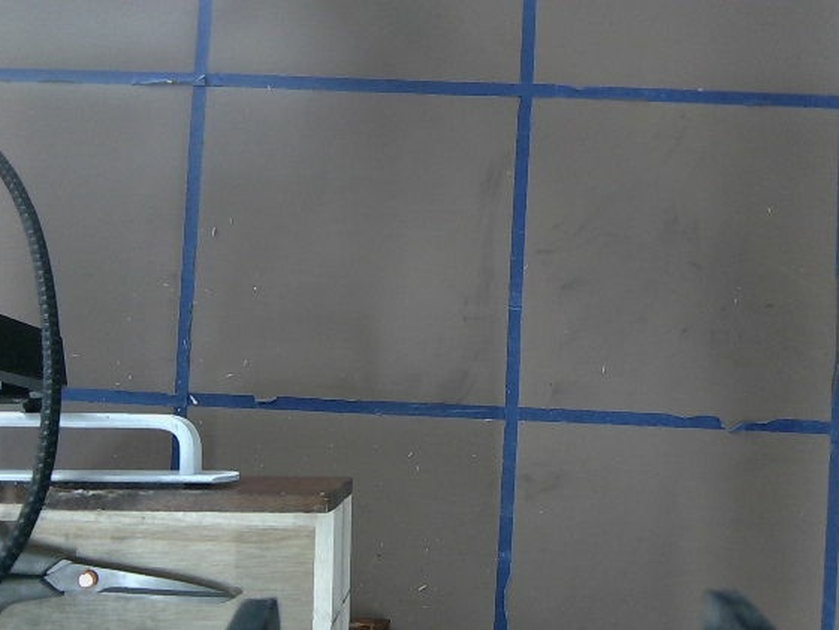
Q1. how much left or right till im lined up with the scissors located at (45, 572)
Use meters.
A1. left by 0.222 m

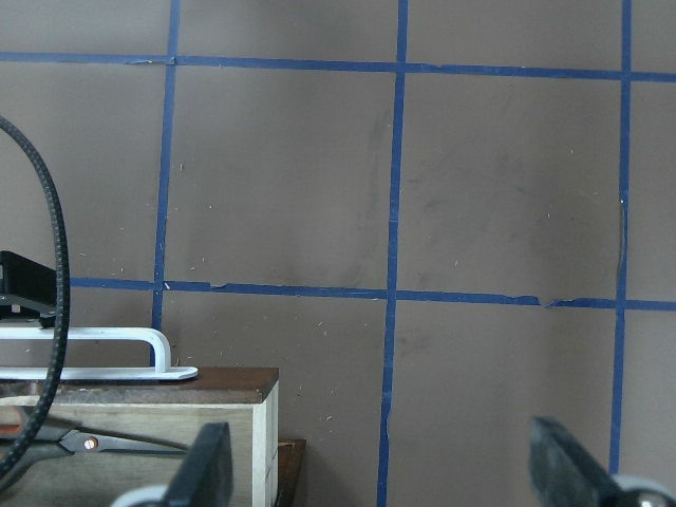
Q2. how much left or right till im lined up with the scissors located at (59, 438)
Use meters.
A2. left by 0.224 m

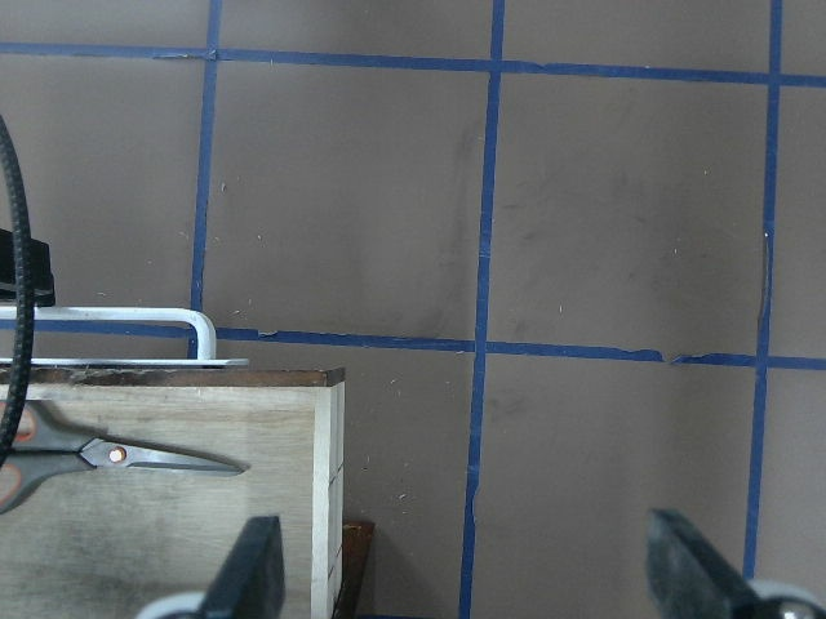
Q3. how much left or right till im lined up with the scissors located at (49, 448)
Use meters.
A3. left by 0.241 m

